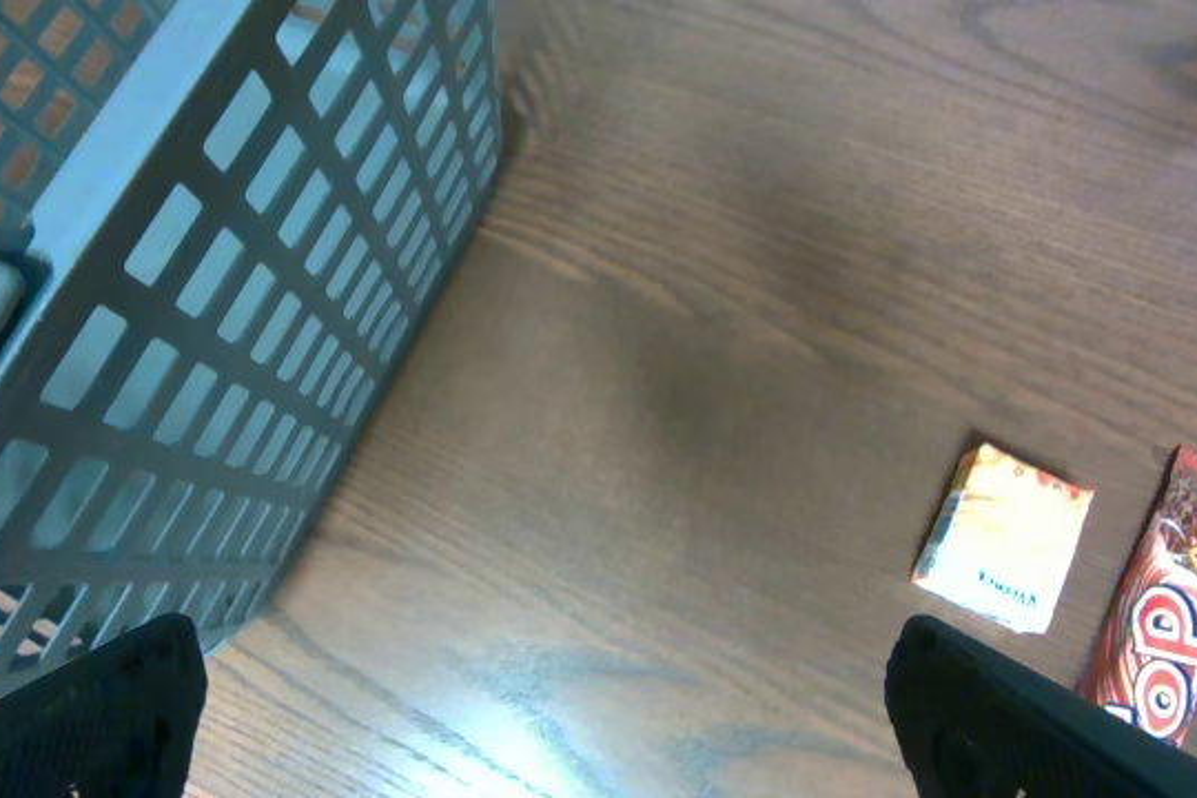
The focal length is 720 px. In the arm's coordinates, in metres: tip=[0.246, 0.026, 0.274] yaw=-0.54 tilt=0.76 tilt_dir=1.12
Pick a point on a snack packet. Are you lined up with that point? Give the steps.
Snack packet: at (1178, 590)
Where the gripper would land, going straight down: (581, 630)
Offset right in the image ≈ 0.271 m
Offset up in the image ≈ 0.018 m
Image right, in the arm's axes = (cos(yaw), sin(yaw)) = (cos(-0.54), sin(-0.54)) = (0.858, -0.514)
Image up, in the arm's axes = (-sin(yaw), cos(yaw)) = (0.514, 0.858)
Move = offset right × image right + offset up × image up = 0.271 × (0.858, -0.514) + 0.018 × (0.514, 0.858) = (0.242, -0.124) m
New position = tip + move = (0.246, 0.026) + (0.242, -0.124) = (0.488, -0.098) m
Length of the move = √(0.242² + (-0.124)²) = 0.272 m
Lined up (within 0.02 m)? 0.272 ≥ 0.02, so no
